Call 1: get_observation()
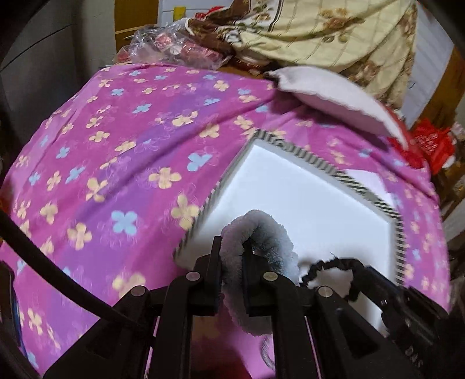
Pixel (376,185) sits 0.31 meters from the camera.
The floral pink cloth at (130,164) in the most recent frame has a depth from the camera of 0.22 meters.
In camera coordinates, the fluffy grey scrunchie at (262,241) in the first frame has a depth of 0.10 meters.
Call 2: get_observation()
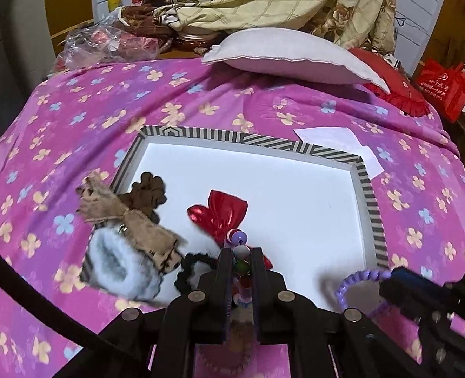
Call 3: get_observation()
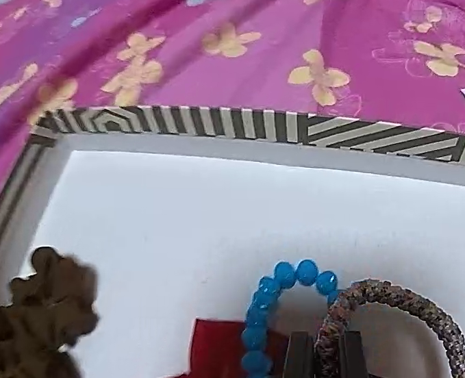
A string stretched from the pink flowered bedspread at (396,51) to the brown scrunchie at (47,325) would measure 0.26 meters.
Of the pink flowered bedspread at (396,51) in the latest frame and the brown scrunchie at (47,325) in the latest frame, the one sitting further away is the pink flowered bedspread.
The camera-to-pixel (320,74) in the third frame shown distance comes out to 0.25 meters.
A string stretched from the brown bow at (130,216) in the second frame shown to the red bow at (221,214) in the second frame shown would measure 0.10 meters.
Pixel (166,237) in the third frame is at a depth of 0.20 meters.
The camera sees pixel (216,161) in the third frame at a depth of 0.22 meters.
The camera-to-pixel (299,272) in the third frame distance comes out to 0.17 meters.
